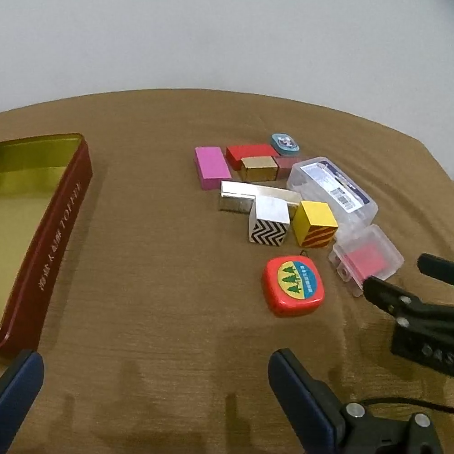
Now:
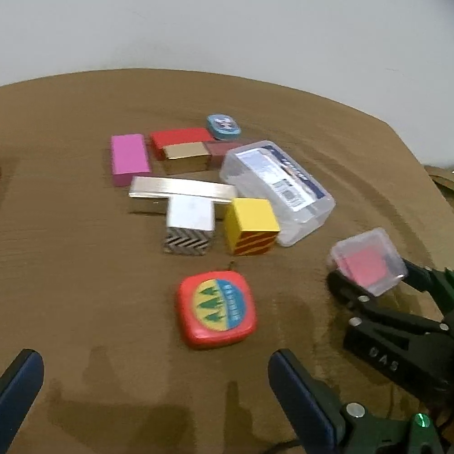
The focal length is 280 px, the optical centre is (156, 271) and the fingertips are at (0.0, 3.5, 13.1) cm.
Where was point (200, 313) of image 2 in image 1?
[284, 285]
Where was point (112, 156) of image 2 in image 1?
[198, 164]
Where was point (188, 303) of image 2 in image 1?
[274, 278]
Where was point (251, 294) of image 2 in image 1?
[319, 274]
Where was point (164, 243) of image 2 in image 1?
[250, 234]
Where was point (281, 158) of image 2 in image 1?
[335, 171]
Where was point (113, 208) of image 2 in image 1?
[201, 207]
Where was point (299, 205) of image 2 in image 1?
[351, 208]
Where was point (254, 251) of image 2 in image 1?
[318, 243]
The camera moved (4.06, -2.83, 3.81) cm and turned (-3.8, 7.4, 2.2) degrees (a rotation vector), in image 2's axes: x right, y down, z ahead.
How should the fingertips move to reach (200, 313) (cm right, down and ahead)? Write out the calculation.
In image 1: (284, 285)
Lens distortion: noticeable, but triangulation still works here
With the camera's turn undone = (284, 285) rotated by (3.8, -7.4, -2.2) degrees = (243, 262)
Shift in y = 262 - 313 = -51 px
Pixels from centre = 262 - 271 = -9 px
Depth = (focal length · move down - pixels from centre · move ahead) / shift = (280 · (-2.83) - (-9) · 3.81) / (-51) = (-792.4 - (-34.29)) / (-51) = -758.11 / (-51) = 14.9 cm
Right of the camera = (x - centre x) · depth / focal length = (200 - 156) · 14.9 / 280 = 2.3 cm
Down from the camera = (y - centre y) · depth / focal length = (313 - 271) · 14.9 / 280 = 2.2 cm
From the fingertips = (right, down, depth) - fingertips = (2.3, 2.2, 14.9) - (0.0, 3.5, 13.1) = (2.3, -1.3, 1.8) cm
Between the fingers? no
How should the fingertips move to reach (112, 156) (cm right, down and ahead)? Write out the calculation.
In image 1: (198, 164)
Lens distortion: too large to triangulate
Estimated depth ≈ 21.8 cm
Right of the camera ≈ -3.7 cm
Down from the camera ≈ -9.6 cm
From the fingertips = (right, down, depth) - fingertips = (-3.7, -9.6, 21.8) - (0.0, 3.5, 13.1) = (-3.7, -13.1, 8.7) cm
Between the fingers? no
